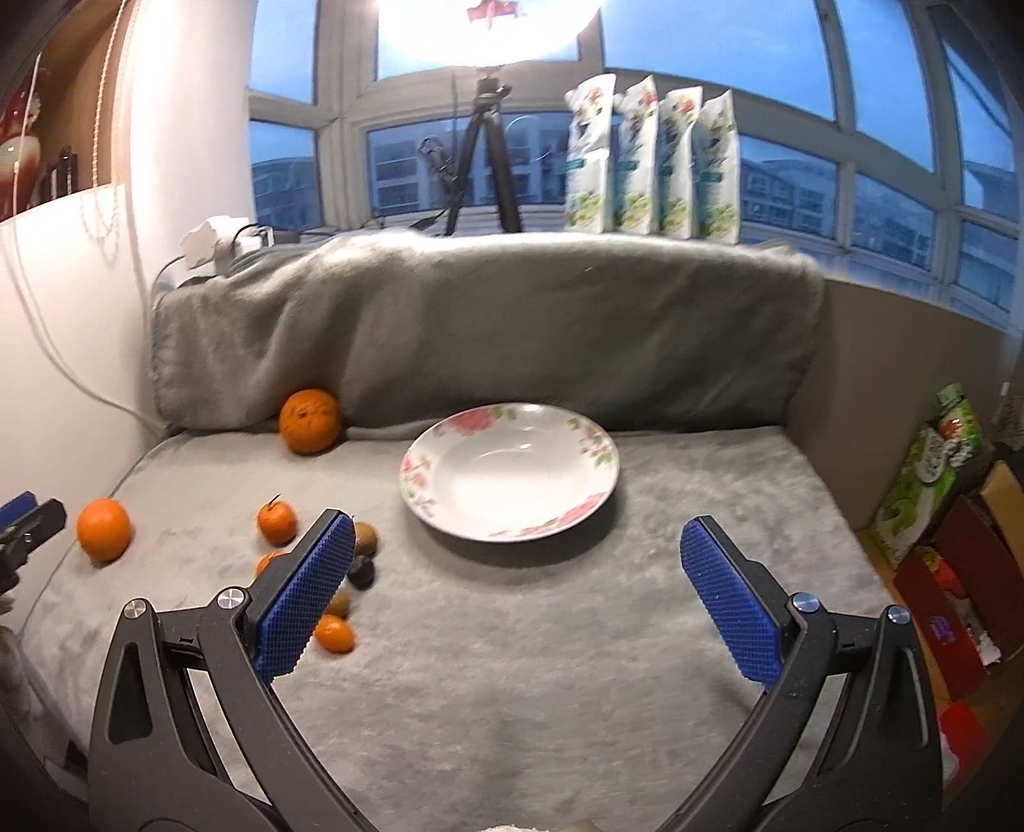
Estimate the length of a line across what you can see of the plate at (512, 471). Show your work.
Actual span ≈ 17.8 cm
Opposite edges: (399, 473), (619, 473)
Span in the image = 619 - 399 = 220 px
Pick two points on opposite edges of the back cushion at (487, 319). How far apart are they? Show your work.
Actual span ≈ 16.6 cm
Opposite edges: (487, 235), (487, 403)
Span in the image = 403 - 235 = 168 px
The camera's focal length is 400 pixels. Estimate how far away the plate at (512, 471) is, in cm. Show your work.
Depth = focal length * actual span / span in the image = 400 * 17.8 / 220 = 32.4 cm
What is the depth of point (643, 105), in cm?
39.4
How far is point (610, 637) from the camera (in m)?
0.21
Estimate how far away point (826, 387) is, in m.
0.37
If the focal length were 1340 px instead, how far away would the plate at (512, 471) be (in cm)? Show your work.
Depth = focal length * actual span / span in the image = 1340 * 17.8 / 220 = 108.4 cm
